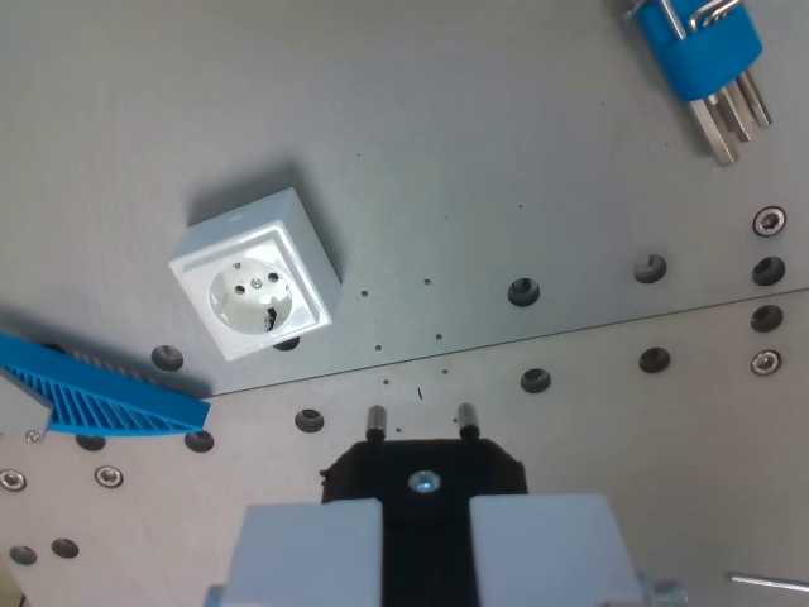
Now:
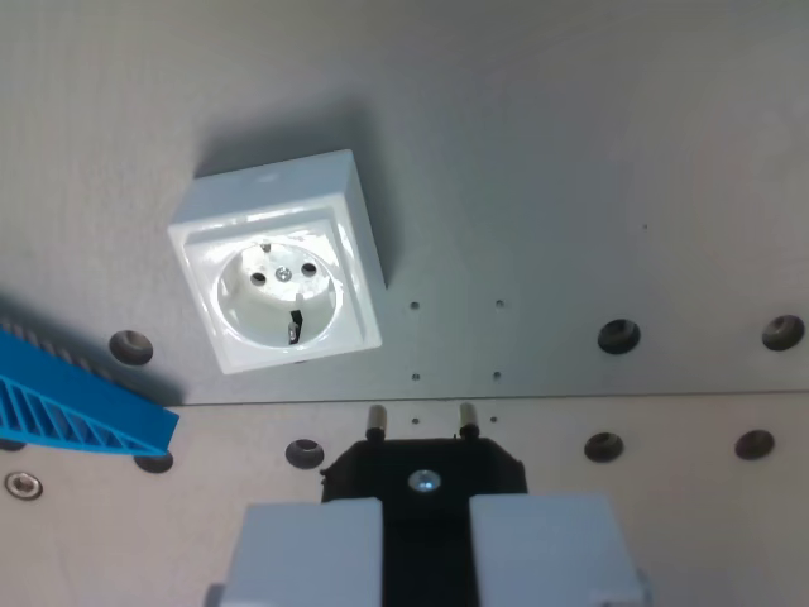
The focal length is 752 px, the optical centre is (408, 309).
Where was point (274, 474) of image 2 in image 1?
[291, 441]
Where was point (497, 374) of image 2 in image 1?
[439, 336]
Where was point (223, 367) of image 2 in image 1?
[225, 356]
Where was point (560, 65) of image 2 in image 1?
[425, 103]
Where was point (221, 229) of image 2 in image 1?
[204, 258]
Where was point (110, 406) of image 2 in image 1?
[157, 401]
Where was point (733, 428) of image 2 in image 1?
[633, 349]
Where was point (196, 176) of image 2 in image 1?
[189, 225]
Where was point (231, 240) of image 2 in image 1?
[212, 264]
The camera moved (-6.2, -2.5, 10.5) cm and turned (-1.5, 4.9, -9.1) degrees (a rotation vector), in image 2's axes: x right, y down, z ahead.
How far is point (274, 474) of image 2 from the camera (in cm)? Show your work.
In image 1: (291, 441)
Lens distortion: small
Corrected for the turn = (291, 441) rotated by (1.5, -4.9, 9.1) degrees = (207, 398)
Shift in y = 398 - 474 = -76 px
Pixels from centre = 398 - 309 = 89 px
Depth = (focal length * move down - pixels from centre * move ahead) / shift = (752 * (-2.5) - 89 * 10.5) / (-76) = (-1880 - 934.5) / (-76) = -2814.5 / (-76) = 37.0 cm
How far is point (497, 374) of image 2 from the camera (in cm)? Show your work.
In image 1: (439, 336)
Lens distortion: small
Corrected for the turn = (439, 336) rotated by (1.5, -4.9, 9.1) degrees = (372, 316)
Shift in x = 372 - 497 = -125 px
Pixels from centre = 372 - 408 = -36 px
Depth = (focal length * move right - pixels from centre * move ahead) / shift = (752 * (-6.2) - (-36) * 10.5) / (-125) = (-4662.4 - (-378)) / (-125) = -4284.4 / (-125) = 34.3 cm
